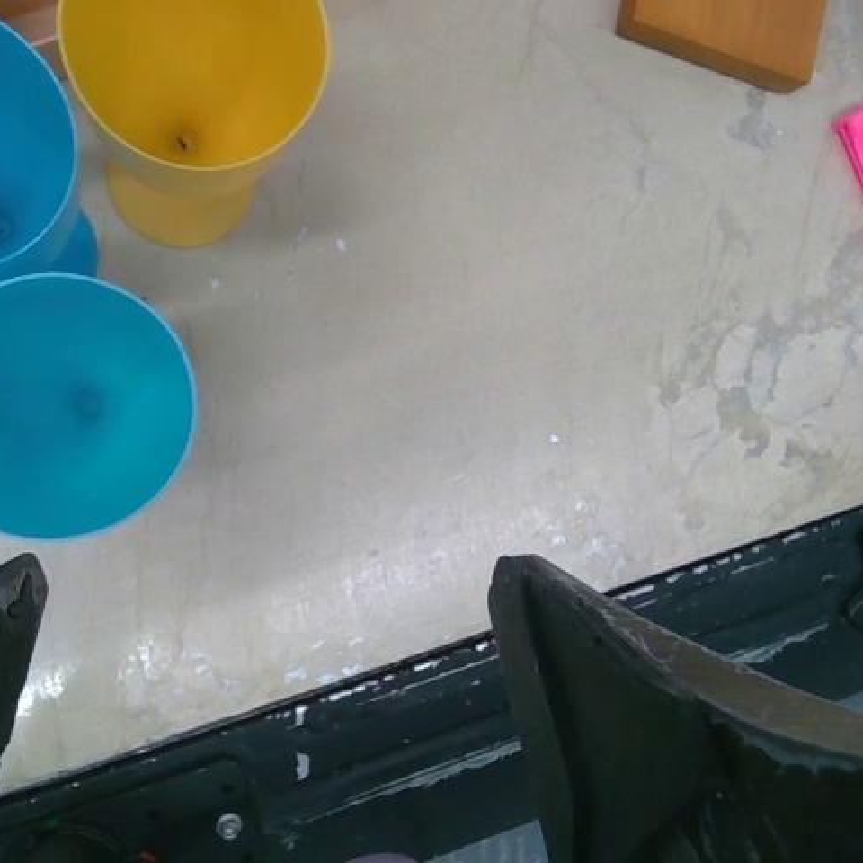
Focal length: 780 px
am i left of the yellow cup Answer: no
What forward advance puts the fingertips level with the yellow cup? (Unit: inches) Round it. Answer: 10 inches
